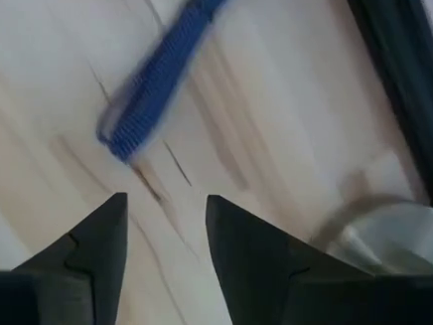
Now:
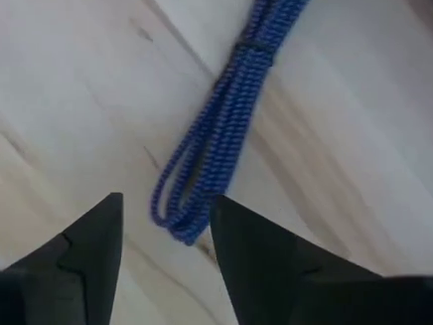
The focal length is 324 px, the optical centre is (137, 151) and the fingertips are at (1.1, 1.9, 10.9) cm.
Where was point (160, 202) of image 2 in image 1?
[106, 126]
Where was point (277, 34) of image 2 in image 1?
out of view
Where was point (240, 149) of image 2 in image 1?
[177, 91]
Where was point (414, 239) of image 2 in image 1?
[296, 177]
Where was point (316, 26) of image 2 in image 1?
out of view
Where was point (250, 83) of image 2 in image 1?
[193, 37]
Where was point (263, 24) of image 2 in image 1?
out of view
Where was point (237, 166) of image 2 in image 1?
[173, 104]
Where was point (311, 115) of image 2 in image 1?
[237, 70]
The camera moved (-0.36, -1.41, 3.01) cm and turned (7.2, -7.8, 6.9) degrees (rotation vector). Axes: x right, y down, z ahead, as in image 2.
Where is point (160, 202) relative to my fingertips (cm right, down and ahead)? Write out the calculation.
In image 1: (106, 126)
Lens distortion: small
Without the rotation = (106, 126) rotated by (-7.2, 7.8, -6.9) degrees = (150, 168)
Parallax in y = 168 - 202 = -34 px
Pixels from centre = 168 - 151 = 17 px
Depth = (focal length × move down - pixels from centre × move ahead) / parallax = (324 × (-1.41) - 17 × 3.01) / (-34) = (-456.84 - 51.17) / (-34) = -508.01 / (-34) = 14.9 cm
Right of the camera = (x - centre x) × depth / focal length = (160 - 137) × 14.9 / 324 = 1.1 cm
Down from the camera = (y - centre y) × depth / focal length = (202 - 151) × 14.9 / 324 = 2.3 cm
Offset = (right, down, depth) - fingertips = (1.1, 2.3, 14.9) - (1.1, 1.9, 10.9) = (0.0, 0.4, 4.0) cm
Between the fingers? no
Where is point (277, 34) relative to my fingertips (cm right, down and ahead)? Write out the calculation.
In image 1: out of view, so can't triangulate
Estimated depth ≈ 13.7 cm
Right of the camera = (x - centre x) × depth / focal length = (277 - 137) × 13.7 / 324 = 5.9 cm
Down from the camera = (y - centre y) × depth / focal length = (34 - 151) × 13.7 / 324 = -4.9 cm
Offset = (right, down, depth) - fingertips = (5.9, -4.9, 13.7) - (1.1, 1.9, 10.9) = (4.8, -6.8, 2.8) cm
Between the fingers? no
